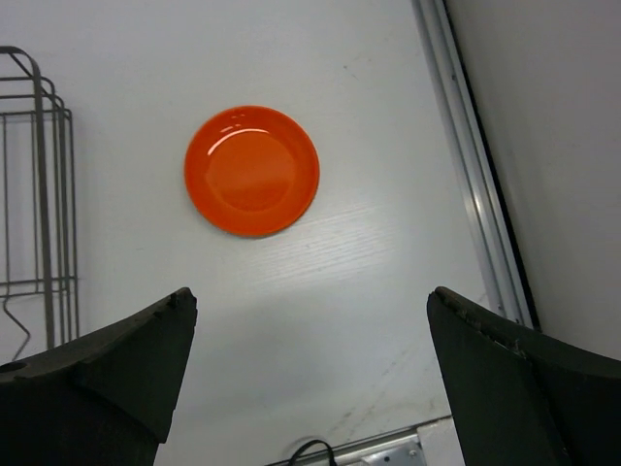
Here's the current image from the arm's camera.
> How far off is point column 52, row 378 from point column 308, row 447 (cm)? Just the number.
42.5
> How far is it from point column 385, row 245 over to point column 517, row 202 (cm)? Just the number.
18.3
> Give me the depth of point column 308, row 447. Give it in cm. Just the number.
43.2
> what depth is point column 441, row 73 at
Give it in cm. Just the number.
49.2
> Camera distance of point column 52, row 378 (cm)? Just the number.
6.8
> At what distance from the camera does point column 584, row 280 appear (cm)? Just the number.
41.5
